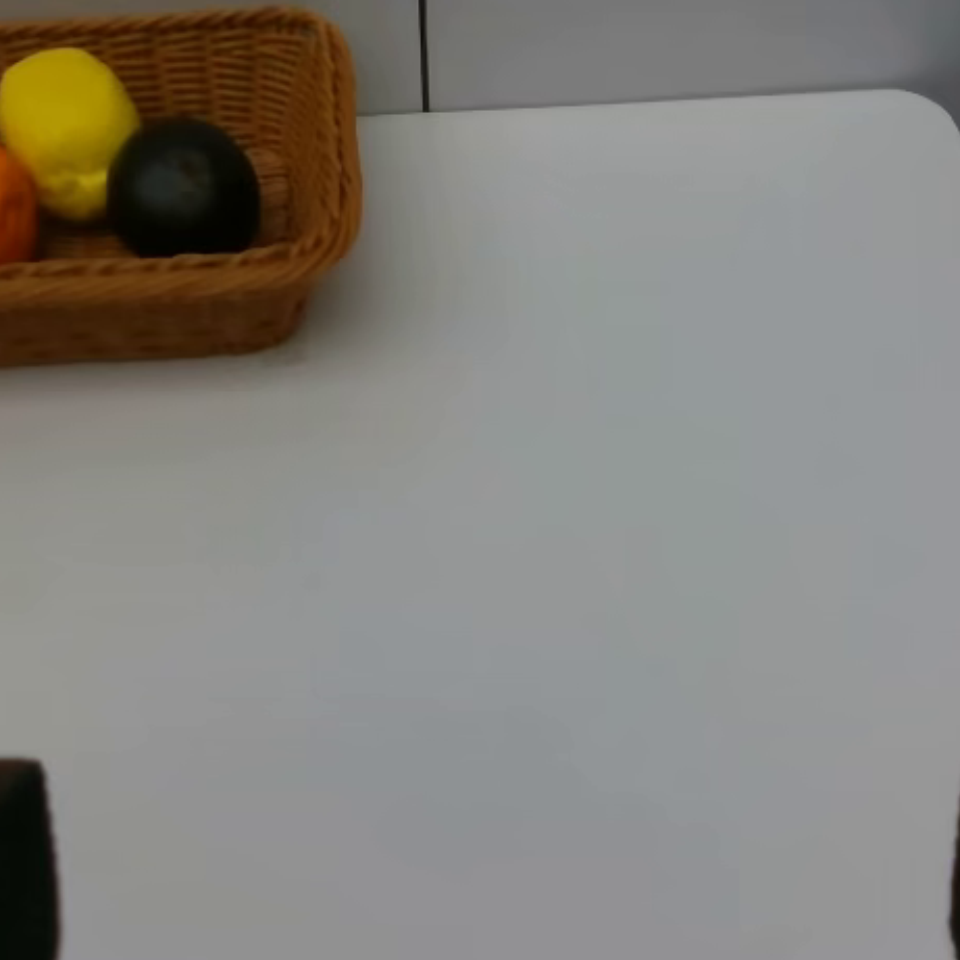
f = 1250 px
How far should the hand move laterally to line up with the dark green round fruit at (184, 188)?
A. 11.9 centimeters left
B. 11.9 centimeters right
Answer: A
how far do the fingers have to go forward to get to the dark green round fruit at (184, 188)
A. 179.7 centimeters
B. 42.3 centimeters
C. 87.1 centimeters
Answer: B
